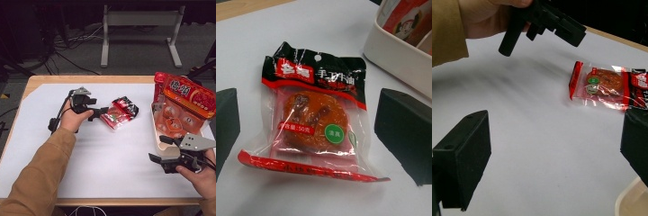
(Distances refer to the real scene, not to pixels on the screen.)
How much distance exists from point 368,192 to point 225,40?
22.4 cm

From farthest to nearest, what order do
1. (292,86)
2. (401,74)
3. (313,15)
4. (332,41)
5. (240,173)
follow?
(313,15), (332,41), (401,74), (292,86), (240,173)

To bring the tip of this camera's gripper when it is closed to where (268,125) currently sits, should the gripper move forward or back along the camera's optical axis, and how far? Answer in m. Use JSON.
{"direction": "forward", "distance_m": 0.057}

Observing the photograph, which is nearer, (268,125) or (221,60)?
(268,125)

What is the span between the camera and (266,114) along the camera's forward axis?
0.177 m

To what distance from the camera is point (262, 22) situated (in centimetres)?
27.2

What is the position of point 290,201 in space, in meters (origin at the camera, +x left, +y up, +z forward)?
(0.025, -0.068, 0.140)

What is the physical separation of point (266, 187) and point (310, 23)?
0.857 ft

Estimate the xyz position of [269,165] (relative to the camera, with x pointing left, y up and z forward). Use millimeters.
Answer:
(38, -40, 132)

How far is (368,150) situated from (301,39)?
0.586ft

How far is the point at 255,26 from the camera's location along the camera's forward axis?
0.261 meters

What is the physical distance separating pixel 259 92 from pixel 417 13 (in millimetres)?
206

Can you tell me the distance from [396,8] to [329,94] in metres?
0.136

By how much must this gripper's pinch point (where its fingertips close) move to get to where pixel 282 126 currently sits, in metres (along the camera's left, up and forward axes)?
(0.022, -0.019, 0.045)

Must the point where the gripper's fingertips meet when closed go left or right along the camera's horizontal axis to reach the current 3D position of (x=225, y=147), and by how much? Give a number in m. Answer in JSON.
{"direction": "left", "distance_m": 0.031}

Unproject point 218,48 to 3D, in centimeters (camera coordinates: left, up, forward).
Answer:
(12.2, 6.9, 21.1)

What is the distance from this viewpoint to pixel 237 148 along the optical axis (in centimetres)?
14.9

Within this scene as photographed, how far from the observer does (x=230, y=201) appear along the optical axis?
0.411 ft

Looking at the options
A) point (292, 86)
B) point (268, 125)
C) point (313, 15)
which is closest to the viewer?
point (268, 125)

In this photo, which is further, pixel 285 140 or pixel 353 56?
pixel 353 56

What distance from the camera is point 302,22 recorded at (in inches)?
12.08

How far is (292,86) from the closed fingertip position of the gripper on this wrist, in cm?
8.5

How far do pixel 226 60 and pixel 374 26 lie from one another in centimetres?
18.7

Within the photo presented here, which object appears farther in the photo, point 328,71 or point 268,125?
point 328,71

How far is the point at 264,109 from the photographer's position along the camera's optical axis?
7.13 inches

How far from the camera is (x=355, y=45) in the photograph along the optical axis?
1.021 feet

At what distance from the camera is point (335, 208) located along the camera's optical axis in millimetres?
149
